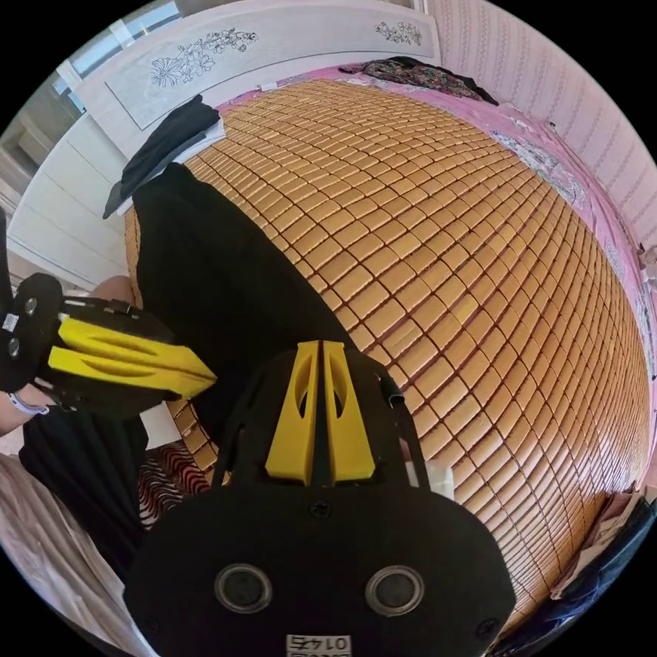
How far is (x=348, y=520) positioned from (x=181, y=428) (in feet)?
0.751

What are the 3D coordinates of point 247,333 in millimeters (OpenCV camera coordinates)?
(-75, 4, 185)

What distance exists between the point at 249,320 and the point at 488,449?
10.27 inches

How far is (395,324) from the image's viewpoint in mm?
186

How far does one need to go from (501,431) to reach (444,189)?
0.986 feet

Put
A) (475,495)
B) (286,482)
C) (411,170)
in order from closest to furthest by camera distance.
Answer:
1. (286,482)
2. (475,495)
3. (411,170)

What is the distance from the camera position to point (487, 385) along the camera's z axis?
0.165 m

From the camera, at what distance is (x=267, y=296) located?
7.48 inches

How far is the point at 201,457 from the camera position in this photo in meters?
0.170

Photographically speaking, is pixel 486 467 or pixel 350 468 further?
pixel 486 467

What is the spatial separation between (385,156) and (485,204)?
162mm

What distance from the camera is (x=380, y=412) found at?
7.4cm

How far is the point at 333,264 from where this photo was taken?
207 mm

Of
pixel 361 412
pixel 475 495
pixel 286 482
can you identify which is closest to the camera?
pixel 286 482

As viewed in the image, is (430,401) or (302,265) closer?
(430,401)

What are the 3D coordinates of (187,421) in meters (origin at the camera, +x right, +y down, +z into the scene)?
(-0.151, 0.098, 0.182)

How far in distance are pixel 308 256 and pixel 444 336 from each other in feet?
0.513

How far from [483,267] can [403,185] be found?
145mm

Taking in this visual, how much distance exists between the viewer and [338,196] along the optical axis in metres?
0.234

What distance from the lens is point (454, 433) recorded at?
0.514 feet

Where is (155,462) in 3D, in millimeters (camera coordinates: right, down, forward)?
(-316, 238, 255)

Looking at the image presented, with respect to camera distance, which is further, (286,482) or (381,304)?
(381,304)

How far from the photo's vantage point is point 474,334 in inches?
7.07
